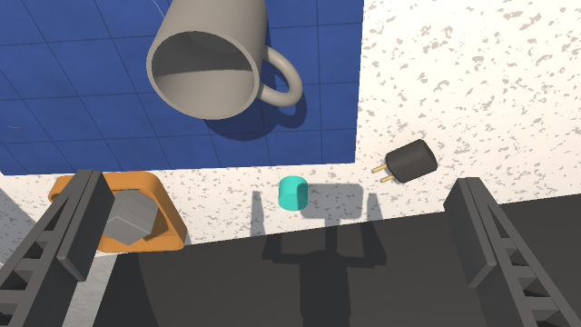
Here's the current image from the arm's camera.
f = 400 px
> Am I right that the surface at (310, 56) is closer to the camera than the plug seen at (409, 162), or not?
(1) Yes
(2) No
1
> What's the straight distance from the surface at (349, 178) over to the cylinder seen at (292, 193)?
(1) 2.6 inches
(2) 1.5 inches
1
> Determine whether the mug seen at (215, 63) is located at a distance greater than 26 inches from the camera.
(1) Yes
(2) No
2
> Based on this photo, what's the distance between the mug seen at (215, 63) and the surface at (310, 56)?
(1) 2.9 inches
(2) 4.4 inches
1
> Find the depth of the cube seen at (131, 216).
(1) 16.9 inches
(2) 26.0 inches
1
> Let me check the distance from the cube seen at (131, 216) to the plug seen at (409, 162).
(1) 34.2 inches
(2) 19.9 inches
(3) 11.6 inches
3
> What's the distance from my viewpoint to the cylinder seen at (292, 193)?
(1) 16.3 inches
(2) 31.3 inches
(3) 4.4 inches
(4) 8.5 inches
1
